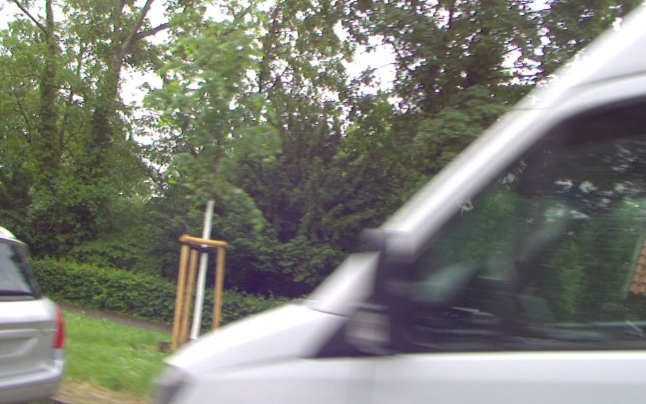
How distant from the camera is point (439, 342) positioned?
1.81 metres

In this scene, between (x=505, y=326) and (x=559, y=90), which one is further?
(x=559, y=90)

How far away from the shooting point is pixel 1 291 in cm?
422

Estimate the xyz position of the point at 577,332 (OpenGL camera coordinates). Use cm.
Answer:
(65, -33, -166)

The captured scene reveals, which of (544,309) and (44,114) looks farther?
(44,114)

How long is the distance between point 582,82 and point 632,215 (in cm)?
39

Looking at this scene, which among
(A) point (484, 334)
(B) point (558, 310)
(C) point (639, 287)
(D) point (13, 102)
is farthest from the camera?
(D) point (13, 102)

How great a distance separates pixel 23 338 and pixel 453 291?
363cm

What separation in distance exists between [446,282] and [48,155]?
24608 millimetres

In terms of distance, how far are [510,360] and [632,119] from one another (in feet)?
2.34

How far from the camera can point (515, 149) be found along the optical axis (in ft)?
6.22

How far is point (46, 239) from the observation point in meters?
23.8

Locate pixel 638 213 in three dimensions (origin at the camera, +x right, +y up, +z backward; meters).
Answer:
(0.80, -0.04, -1.70)

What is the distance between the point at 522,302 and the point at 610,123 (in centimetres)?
56

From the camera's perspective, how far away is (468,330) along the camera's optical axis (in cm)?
200

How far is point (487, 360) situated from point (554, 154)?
58cm

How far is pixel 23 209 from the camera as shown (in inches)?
953

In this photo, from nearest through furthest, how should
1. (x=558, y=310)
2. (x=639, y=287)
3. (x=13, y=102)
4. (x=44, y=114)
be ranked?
(x=639, y=287) < (x=558, y=310) < (x=44, y=114) < (x=13, y=102)

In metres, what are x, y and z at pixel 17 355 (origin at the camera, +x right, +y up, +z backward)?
(-2.20, -1.06, -4.29)

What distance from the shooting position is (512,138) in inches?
75.2

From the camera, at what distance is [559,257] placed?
177 centimetres

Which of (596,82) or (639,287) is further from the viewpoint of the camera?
(596,82)

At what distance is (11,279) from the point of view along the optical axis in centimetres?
425
